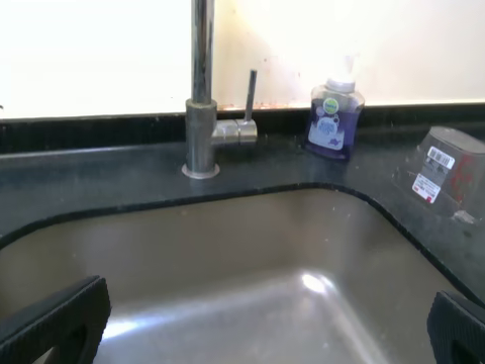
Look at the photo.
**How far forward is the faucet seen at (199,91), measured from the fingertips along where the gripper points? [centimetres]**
33.9 cm

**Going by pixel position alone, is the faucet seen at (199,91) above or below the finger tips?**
above

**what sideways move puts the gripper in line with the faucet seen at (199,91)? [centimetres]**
left: 9.1 cm

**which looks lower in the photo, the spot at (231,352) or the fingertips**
the spot at (231,352)

